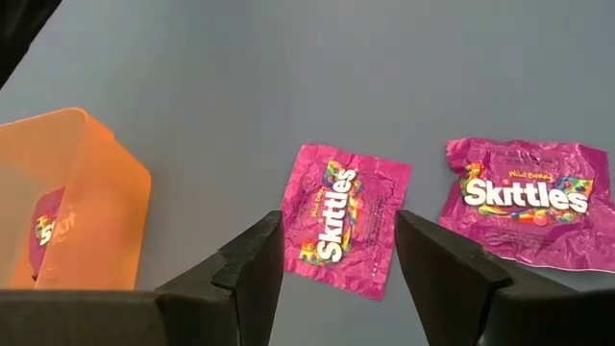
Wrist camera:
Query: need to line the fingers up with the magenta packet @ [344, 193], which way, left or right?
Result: right
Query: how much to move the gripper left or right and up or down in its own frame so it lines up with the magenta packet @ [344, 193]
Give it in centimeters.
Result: 1.1 cm to the right, then 2.0 cm down
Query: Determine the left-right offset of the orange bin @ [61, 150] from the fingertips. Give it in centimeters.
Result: 18.5 cm to the left
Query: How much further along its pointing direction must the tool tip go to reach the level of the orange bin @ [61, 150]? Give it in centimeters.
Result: about 11.2 cm
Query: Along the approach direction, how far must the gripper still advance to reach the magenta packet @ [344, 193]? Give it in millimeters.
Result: about 80 mm
